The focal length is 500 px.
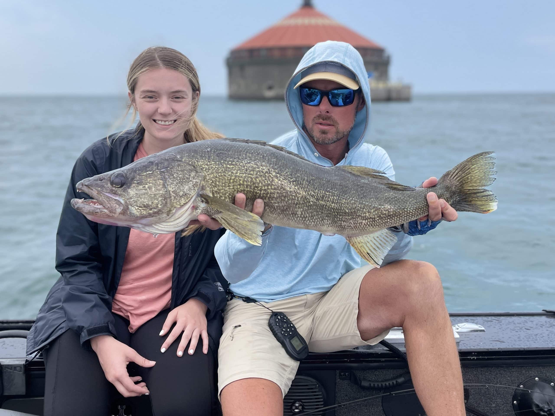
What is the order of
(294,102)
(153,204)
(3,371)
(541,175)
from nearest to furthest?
(153,204) → (3,371) → (294,102) → (541,175)

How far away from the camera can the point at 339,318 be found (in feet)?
9.39

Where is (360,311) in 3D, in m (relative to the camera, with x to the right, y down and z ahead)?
(0.47, 0.59, 2.87)

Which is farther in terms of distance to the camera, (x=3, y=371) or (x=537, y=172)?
(x=537, y=172)

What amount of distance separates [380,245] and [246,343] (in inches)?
35.0

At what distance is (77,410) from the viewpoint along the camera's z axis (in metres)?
2.42

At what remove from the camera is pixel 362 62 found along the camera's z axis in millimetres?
3443

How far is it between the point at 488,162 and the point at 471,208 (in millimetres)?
263

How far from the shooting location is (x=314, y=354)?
292 cm

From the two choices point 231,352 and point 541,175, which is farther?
point 541,175

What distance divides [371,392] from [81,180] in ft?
6.80

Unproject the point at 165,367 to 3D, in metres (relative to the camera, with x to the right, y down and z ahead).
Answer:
(-0.57, 0.81, 2.58)

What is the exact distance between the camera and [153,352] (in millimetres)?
2643

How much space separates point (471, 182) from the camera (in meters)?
2.66

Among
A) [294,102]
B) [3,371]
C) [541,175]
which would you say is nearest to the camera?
[3,371]

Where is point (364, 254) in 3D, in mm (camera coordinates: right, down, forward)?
(467, 248, 2709)

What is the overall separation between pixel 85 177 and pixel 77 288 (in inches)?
24.0

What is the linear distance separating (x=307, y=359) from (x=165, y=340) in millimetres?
815

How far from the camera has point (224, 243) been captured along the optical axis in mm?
2738

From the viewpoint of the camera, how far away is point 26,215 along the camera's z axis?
10.8m

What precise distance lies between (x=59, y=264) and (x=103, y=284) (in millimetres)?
261

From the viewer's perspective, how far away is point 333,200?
2.60m

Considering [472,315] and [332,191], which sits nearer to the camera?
[332,191]
